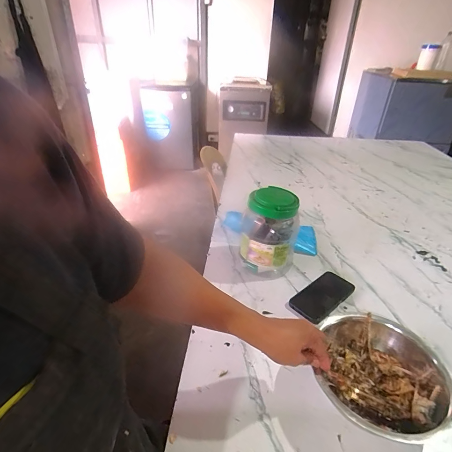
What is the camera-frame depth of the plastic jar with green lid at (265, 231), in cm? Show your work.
Edges: (282, 188), (262, 276)
True size across the line of sight ≈ 23.0 cm
Size in pixels = √((282 - 262)² + (276 - 188)²) = 90 px
Focal length ≈ 290 px
Distance = focal length · true size / size in pixels = 290 · 23.0 / 90 = 74.1 cm
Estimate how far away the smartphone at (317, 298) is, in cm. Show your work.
Edges: (299, 315), (341, 277)
True size across the line of sight ≈ 13.4 cm
Size in pixels = √((341 - 299)² + (315 - 277)²) = 57 px
Distance = focal length · true size / size in pixels = 290 · 13.4 / 57 = 68.2 cm
